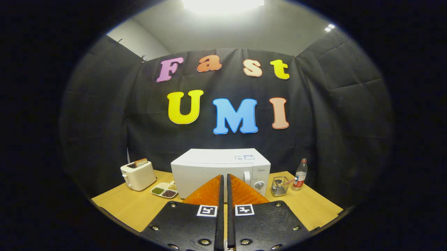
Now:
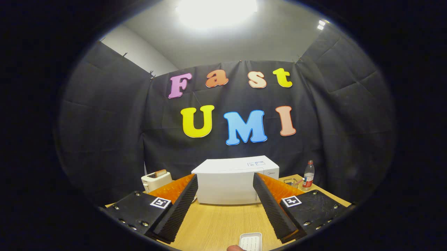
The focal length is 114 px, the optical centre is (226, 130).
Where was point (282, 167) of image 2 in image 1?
[273, 163]
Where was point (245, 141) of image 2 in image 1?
[234, 130]
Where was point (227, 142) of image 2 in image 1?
[215, 131]
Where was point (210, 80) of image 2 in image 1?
[202, 65]
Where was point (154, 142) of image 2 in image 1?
[138, 128]
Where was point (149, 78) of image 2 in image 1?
[140, 62]
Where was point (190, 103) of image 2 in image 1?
[179, 87]
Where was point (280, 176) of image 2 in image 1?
[270, 173]
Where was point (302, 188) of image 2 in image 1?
[291, 188]
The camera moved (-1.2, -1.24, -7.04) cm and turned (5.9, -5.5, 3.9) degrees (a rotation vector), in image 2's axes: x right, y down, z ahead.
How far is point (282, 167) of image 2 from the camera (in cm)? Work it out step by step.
Same point in image 1: (273, 163)
Lens distortion: too large to triangulate
Depth by eye ~ 80.4 cm
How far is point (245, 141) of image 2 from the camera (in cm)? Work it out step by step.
Same point in image 1: (234, 130)
Lens distortion: small
With the camera's turn undone = (234, 130) rotated by (-5.9, 5.5, -3.9) degrees = (246, 141)
Shift in x = 246 - 245 = 1 px, too small to triangulate
Depth by eye ~ 89.3 cm
